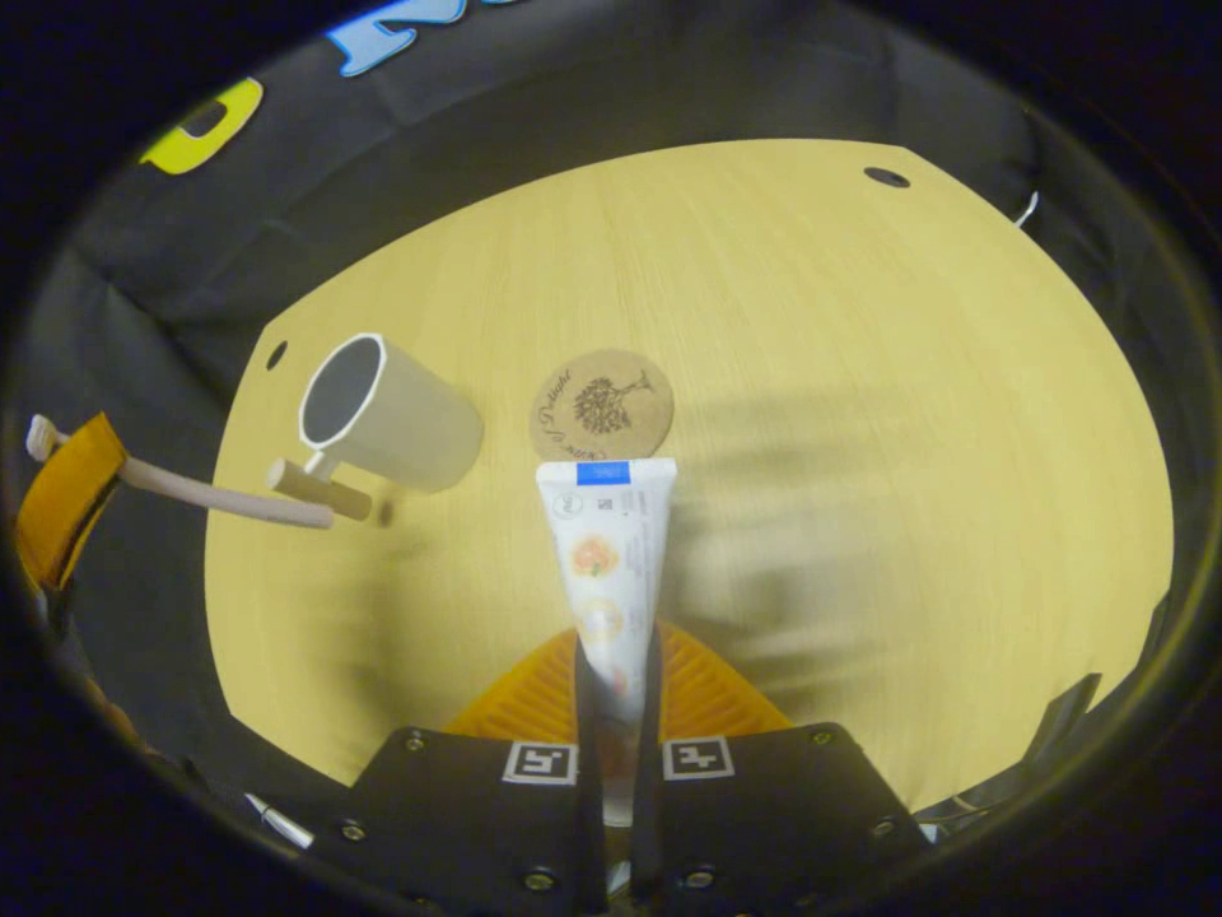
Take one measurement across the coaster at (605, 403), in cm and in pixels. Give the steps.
Real size: about 9.0 cm
Edge pixels: (533, 405), (672, 405)
Size in pixels = 672 - 533 = 139 px
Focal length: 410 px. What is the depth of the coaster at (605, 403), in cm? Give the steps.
Distance = focal length * real size / size in pixels = 410 * 9.0 / 139 = 26.5 cm
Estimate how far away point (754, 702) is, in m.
0.088
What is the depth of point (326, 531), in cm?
28.6
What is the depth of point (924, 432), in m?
0.189
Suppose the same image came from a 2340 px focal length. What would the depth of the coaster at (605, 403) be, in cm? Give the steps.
Distance = focal length * real size / size in pixels = 2340 * 9.0 / 139 = 151.5 cm
